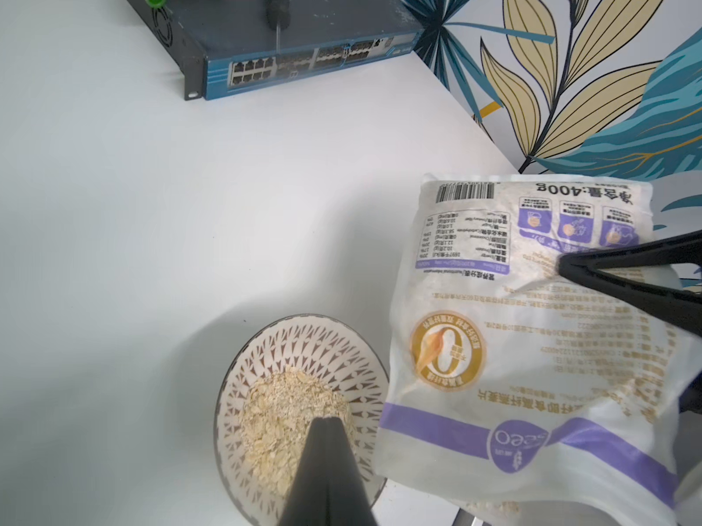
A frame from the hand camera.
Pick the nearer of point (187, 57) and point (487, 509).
point (487, 509)

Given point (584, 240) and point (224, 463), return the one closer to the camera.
point (224, 463)

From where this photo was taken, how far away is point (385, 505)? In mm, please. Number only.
229

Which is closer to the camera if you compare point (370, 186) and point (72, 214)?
point (72, 214)

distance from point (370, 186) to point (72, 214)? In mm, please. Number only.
293

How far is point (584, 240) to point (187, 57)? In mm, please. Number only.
375

